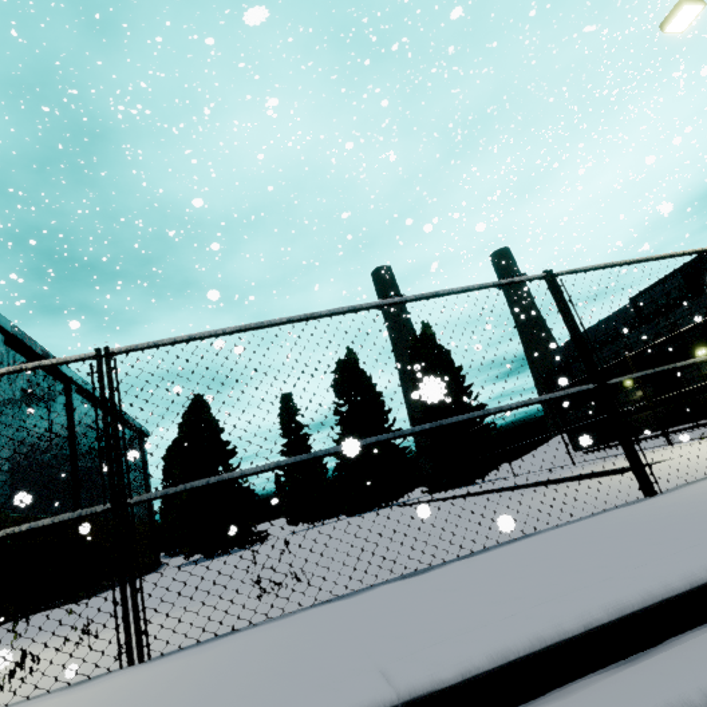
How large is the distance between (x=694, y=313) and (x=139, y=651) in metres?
34.6

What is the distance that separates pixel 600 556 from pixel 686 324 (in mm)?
32788

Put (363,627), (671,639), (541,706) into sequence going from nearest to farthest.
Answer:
(541,706) < (671,639) < (363,627)

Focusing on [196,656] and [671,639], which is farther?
[196,656]

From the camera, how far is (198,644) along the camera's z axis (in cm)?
364

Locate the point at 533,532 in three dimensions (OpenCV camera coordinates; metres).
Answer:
(1.98, 1.98, 4.72)

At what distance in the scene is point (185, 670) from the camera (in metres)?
2.99

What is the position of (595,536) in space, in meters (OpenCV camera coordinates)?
(2.10, 1.60, 3.73)

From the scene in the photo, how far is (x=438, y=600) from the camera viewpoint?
304 cm

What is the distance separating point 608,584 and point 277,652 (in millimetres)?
2117

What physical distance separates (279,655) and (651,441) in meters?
27.3

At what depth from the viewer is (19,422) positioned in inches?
974

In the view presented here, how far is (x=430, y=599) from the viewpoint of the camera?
3.12 m

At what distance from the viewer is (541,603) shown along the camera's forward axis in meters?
2.31

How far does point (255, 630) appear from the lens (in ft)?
11.9

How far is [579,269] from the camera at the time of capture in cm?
601

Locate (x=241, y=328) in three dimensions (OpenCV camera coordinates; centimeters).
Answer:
(-127, -27, 483)

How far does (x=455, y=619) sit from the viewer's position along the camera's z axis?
8.28ft

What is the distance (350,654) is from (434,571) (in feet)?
6.17

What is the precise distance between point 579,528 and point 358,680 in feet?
10.3

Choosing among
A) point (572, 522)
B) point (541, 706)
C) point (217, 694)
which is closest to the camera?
point (541, 706)

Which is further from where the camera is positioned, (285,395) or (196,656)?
(285,395)

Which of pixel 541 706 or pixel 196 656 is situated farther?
pixel 196 656
